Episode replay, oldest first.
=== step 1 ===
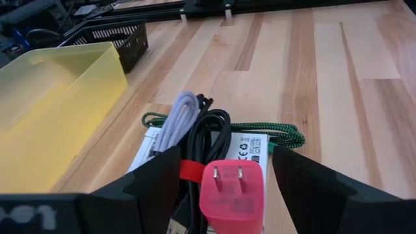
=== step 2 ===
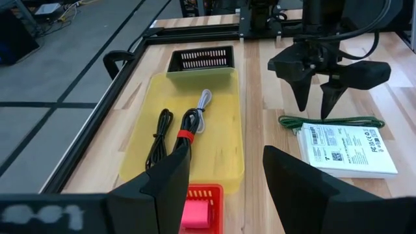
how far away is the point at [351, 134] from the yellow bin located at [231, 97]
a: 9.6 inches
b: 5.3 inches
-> a
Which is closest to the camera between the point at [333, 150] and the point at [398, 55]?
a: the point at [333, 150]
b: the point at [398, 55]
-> a
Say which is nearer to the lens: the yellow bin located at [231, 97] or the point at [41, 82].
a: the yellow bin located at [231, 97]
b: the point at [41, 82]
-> a
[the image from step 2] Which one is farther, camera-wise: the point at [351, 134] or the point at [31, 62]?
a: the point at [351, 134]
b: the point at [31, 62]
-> b
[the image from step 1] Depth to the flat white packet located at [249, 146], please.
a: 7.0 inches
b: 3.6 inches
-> a
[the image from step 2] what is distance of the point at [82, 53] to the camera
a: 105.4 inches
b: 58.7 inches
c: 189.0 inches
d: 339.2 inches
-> a
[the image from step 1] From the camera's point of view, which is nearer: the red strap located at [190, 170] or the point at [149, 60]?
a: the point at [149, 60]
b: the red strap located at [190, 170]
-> b
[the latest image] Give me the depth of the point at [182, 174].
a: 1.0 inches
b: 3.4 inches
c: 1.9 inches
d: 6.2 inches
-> b
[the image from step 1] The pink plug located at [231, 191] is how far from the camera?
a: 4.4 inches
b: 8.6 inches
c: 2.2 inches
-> a
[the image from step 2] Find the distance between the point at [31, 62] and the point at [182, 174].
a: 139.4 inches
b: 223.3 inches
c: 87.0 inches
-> a
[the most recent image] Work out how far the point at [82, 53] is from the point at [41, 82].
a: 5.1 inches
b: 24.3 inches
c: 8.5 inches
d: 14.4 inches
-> b
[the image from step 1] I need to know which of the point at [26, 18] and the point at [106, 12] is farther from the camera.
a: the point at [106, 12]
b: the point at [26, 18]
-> b
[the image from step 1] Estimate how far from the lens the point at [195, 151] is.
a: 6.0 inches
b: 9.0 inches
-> a
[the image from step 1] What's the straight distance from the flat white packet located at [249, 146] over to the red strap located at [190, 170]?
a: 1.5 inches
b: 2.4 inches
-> b
